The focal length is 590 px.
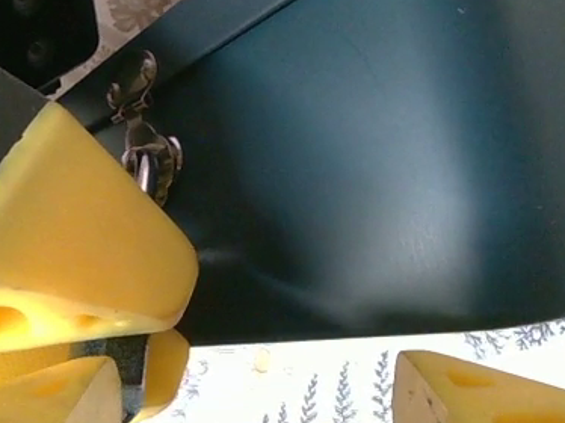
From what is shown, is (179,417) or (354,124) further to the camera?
(179,417)

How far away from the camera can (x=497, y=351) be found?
203 millimetres

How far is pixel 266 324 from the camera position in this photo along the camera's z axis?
0.113 m

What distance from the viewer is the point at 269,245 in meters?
0.108

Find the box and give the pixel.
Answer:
[438, 94]

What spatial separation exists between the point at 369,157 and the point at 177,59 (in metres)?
0.053

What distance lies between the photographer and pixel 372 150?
0.296ft

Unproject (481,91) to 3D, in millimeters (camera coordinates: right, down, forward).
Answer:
(27, -17, 82)

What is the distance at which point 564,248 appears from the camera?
82 mm

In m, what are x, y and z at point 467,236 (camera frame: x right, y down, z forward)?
(0.025, 0.003, 0.082)

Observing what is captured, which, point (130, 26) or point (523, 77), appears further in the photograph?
point (130, 26)

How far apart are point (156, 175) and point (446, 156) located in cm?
6.6

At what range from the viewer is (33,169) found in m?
0.088

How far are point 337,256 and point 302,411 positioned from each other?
0.585 feet

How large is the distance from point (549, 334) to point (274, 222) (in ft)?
0.413

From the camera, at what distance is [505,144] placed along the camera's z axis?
82mm

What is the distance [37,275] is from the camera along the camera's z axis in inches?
3.28

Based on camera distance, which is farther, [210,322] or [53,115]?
[210,322]
